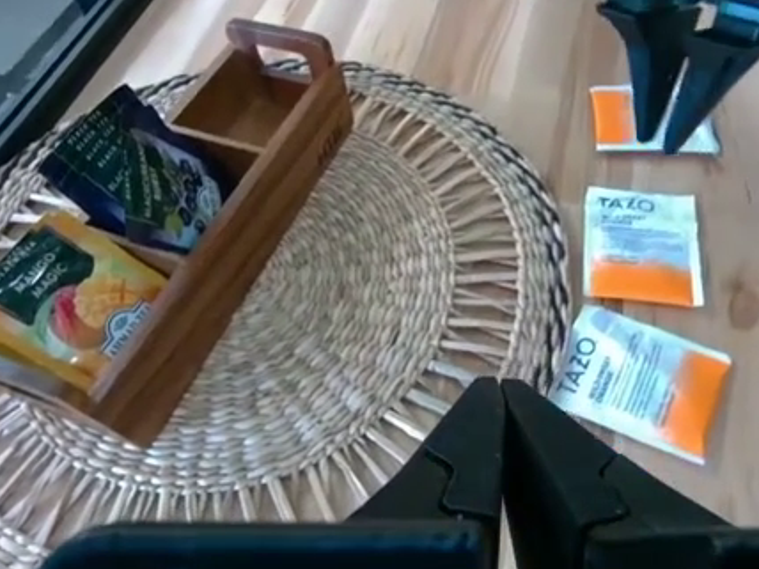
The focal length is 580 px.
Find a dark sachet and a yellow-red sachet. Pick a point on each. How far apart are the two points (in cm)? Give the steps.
Dark sachet: pixel (133, 163), depth: about 27.6 cm
Yellow-red sachet: pixel (54, 296), depth: about 25.6 cm
Difference in the image plane: about 7.0 cm
Depth difference = 27.6 - 25.6 = 2.0 cm
Straight-line distance = sqrt(difference in the image plane^2 + depth difference^2) = sqrt(7.0^2 + 2.0^2) = 7.3 cm
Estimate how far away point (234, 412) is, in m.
0.29
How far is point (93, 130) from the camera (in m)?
0.28
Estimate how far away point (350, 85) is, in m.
0.41
